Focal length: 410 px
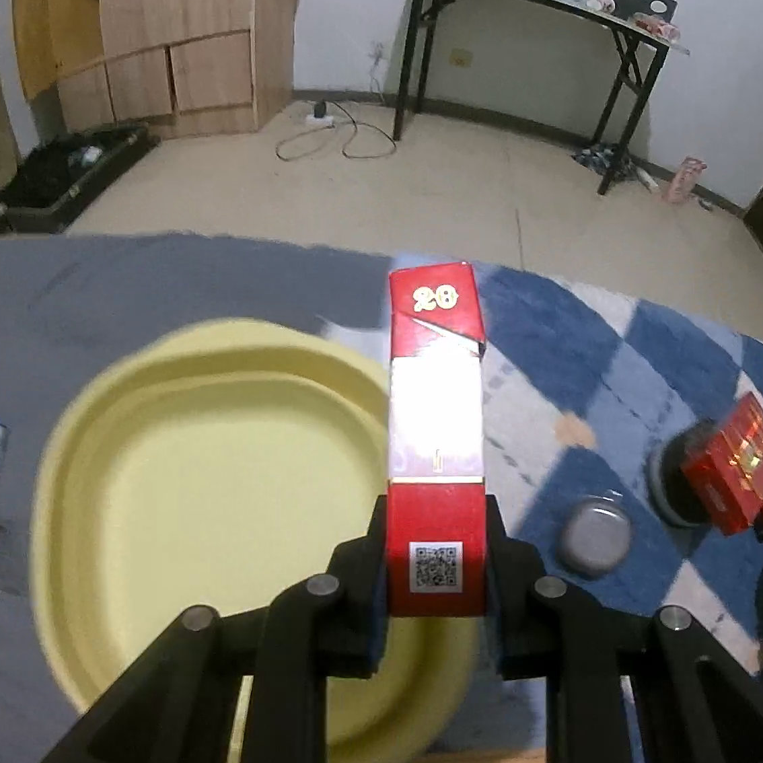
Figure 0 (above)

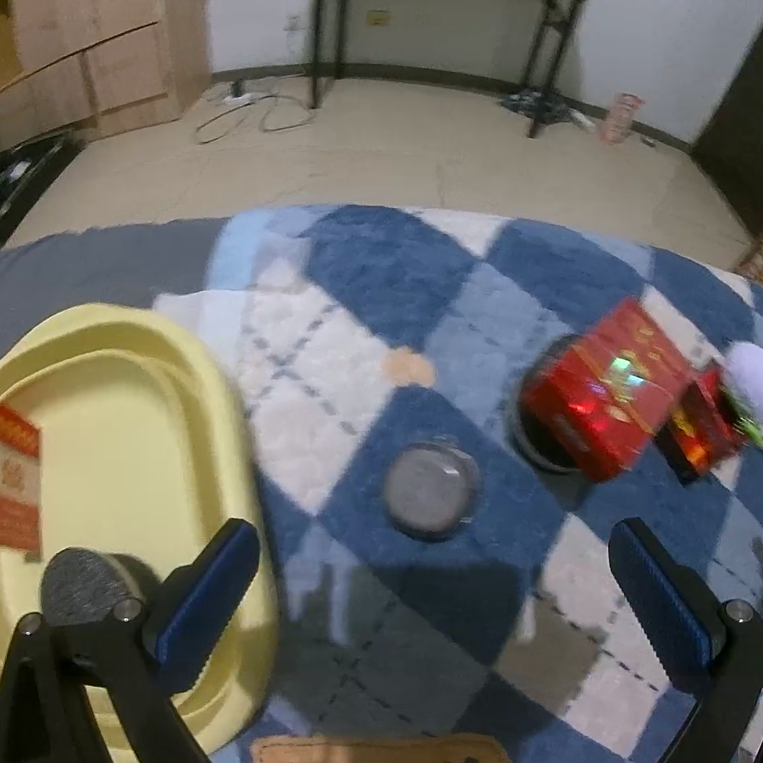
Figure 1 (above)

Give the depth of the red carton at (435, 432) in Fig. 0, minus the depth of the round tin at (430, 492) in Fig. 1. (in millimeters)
-82

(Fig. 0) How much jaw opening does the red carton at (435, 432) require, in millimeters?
23

